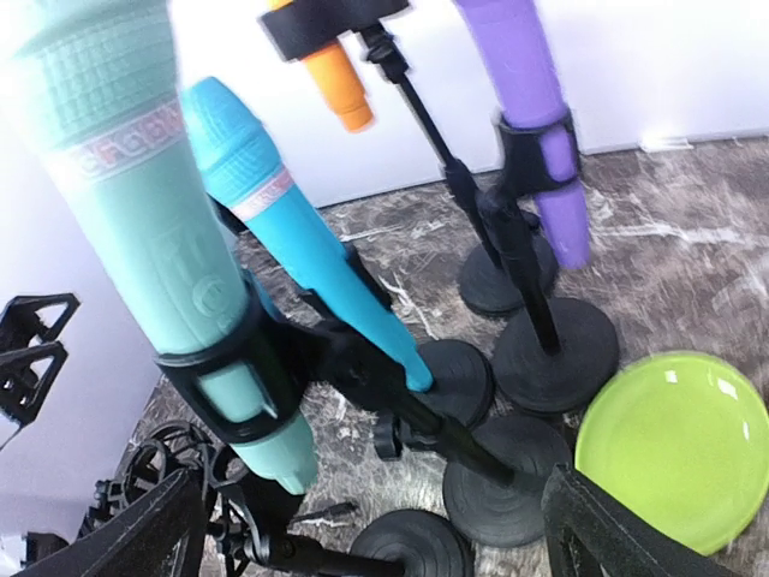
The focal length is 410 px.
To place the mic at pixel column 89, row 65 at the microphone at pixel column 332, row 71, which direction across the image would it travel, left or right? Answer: right
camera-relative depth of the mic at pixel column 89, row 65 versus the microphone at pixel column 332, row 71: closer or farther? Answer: closer
